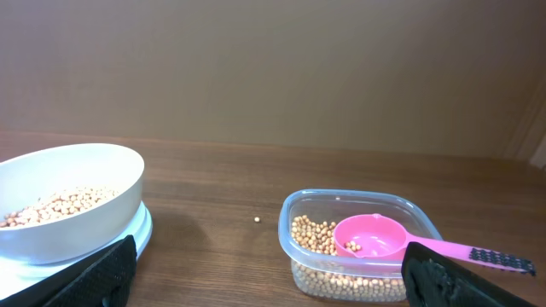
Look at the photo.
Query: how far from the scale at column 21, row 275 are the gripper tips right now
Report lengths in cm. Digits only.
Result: 30
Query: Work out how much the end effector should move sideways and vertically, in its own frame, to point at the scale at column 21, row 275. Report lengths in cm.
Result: 24 left; 14 down
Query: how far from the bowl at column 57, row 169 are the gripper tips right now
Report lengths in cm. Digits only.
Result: 37
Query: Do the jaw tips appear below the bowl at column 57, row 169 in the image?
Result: yes
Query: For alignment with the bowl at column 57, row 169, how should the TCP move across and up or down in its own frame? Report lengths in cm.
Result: 27 left; 9 down
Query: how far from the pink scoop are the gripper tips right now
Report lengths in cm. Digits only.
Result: 25
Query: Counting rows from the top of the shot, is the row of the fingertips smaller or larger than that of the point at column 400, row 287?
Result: smaller
